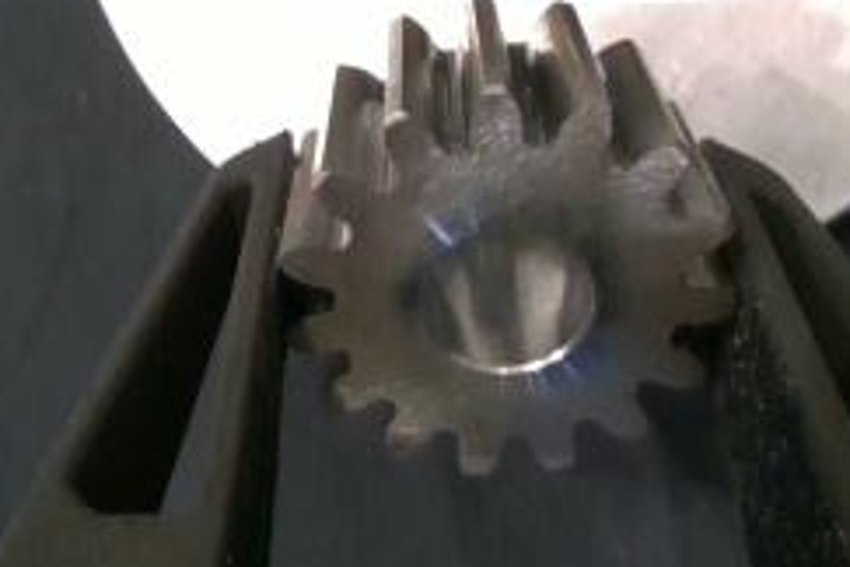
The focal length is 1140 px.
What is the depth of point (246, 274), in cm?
9.9
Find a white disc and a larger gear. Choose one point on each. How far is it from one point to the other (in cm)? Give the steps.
White disc: at (827, 5), depth ≈ 15.0 cm
Larger gear: at (508, 218), depth ≈ 10.2 cm
Difference in the image plane ≈ 5.5 cm
Depth difference = 15.0 - 10.2 = 4.8 cm
Total distance = √(difference in the image plane² + depth difference²) = √(5.5² + 4.8²) = 7.3 cm
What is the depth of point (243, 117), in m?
0.16
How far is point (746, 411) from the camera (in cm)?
10.2
